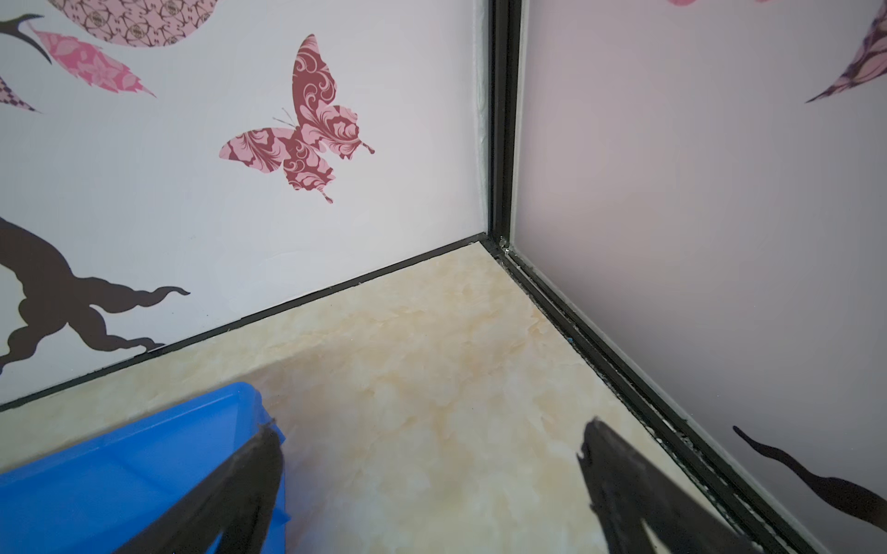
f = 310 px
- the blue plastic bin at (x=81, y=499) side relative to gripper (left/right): left
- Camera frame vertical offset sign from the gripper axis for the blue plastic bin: down
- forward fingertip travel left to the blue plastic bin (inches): 3.2
